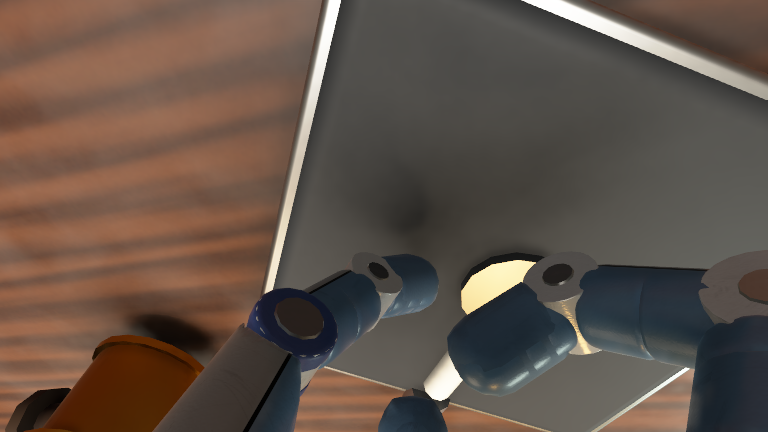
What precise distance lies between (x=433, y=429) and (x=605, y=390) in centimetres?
12.8

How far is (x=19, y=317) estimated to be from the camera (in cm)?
24.8

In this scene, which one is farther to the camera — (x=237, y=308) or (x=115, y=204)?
(x=237, y=308)

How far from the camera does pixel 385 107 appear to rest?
117mm

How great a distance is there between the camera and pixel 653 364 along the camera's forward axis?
0.172 metres

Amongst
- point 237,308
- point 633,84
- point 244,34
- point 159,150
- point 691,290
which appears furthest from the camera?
point 237,308

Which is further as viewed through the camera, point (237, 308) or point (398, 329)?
point (237, 308)

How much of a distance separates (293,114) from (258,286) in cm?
9.8

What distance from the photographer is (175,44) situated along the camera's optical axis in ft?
0.449

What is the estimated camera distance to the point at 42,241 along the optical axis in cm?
20.4

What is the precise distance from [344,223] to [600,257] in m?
0.090

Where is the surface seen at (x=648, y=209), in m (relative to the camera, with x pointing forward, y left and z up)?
(0.128, -0.083, 0.002)

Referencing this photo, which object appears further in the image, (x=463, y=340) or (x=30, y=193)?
(x=30, y=193)

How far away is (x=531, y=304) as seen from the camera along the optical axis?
85 millimetres

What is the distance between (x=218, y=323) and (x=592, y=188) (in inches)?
7.88

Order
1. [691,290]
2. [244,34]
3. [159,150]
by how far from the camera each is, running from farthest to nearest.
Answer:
[159,150] → [244,34] → [691,290]

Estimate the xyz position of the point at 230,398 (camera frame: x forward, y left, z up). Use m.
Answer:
(0.062, 0.023, -0.027)

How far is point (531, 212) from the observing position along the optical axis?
0.133 meters

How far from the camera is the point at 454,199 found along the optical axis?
0.439 feet

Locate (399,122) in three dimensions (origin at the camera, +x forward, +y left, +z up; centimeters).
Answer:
(12.0, -0.5, 2.7)

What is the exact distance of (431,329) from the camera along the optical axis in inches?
6.89

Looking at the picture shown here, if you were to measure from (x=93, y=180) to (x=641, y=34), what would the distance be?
8.12 inches

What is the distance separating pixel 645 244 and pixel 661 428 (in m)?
0.175
